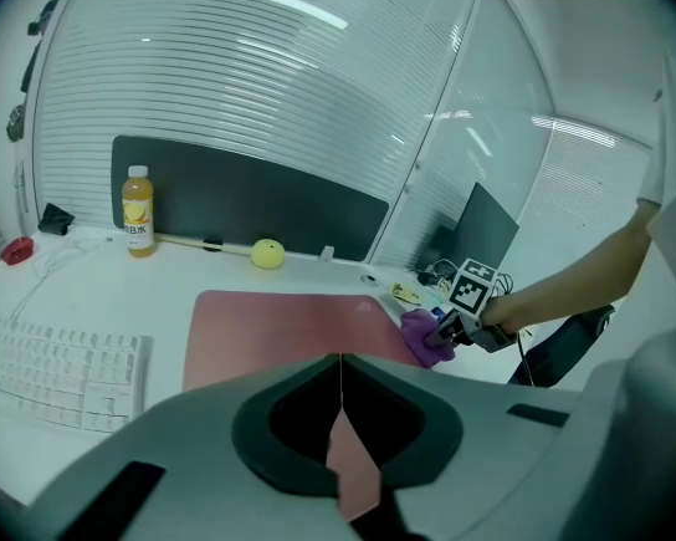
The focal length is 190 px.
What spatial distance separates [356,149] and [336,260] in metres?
0.361

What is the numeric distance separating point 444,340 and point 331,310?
0.826 feet

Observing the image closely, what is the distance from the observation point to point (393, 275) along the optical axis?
0.733m

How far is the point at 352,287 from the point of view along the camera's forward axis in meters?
0.545

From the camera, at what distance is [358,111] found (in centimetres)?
41.9

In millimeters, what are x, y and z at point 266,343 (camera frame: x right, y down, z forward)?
(-118, 122, 291)

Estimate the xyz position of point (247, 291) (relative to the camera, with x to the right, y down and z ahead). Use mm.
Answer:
(-191, 46, 377)

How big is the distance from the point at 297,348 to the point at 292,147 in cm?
46.7

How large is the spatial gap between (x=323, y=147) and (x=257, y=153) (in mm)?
173

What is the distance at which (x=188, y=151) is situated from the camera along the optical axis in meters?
0.307

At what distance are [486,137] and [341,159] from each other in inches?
29.12

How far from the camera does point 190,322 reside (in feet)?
0.853

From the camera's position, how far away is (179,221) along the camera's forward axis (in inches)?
15.25

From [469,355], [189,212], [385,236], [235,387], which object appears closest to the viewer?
[235,387]

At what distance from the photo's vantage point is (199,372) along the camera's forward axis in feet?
0.672

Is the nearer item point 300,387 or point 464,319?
point 300,387

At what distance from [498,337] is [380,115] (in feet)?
2.048

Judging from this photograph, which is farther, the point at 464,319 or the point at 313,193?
the point at 313,193

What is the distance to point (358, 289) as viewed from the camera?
549mm

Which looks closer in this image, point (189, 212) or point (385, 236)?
point (189, 212)

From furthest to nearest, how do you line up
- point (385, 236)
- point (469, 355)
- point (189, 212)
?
1. point (385, 236)
2. point (469, 355)
3. point (189, 212)

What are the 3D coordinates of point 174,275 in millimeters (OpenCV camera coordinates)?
(-342, 13, 322)

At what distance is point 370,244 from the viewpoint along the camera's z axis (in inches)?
26.16
